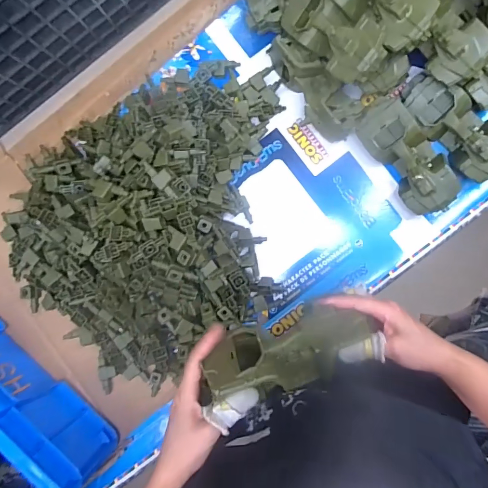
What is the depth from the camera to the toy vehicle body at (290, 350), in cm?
38.6
